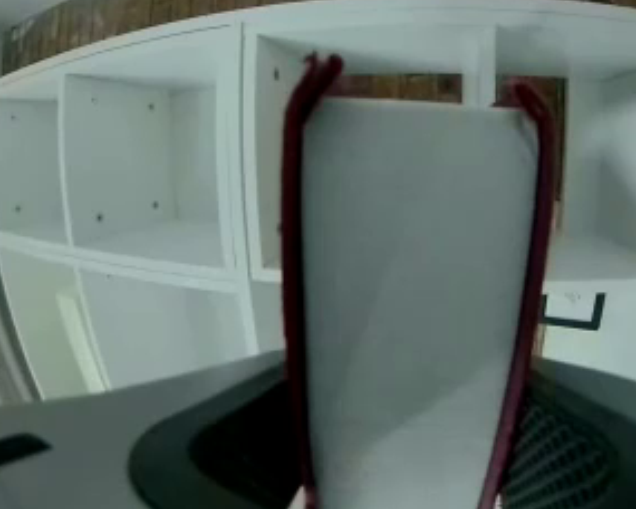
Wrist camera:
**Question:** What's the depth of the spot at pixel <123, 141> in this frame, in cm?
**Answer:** 56.4 centimetres

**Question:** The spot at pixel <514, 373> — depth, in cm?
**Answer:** 6.3 centimetres

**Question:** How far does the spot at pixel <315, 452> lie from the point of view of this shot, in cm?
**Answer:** 8.0 centimetres

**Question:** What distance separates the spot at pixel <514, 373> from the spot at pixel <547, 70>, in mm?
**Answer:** 499 millimetres

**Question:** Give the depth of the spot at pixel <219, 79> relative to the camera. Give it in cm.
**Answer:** 34.3 centimetres

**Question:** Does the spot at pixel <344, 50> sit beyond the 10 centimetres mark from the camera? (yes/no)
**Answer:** yes

